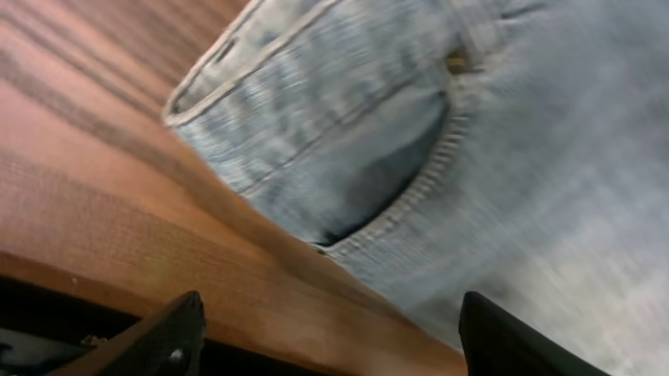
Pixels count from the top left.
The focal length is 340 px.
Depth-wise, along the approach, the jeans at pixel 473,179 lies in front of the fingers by 8.4 centimeters.
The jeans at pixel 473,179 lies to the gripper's right.
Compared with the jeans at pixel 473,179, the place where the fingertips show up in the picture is lower.
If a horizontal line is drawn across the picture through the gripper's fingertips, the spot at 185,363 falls below it.
